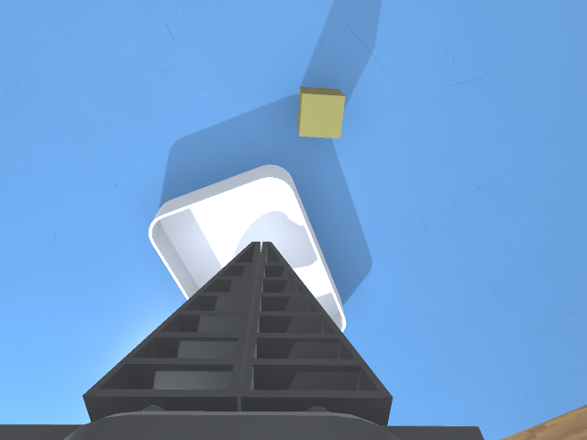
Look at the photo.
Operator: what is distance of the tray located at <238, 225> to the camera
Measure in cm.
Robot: 38 centimeters.
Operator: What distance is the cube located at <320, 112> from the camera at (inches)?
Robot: Roughly 12 inches from the viewpoint.
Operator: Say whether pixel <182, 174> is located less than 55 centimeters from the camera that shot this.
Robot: Yes
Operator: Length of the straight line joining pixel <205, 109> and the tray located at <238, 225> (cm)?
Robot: Best guess: 11 centimeters.
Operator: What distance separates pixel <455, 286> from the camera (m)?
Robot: Roughly 0.42 meters from the viewpoint.
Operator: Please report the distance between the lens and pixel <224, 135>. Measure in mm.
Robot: About 342 millimeters from the camera.
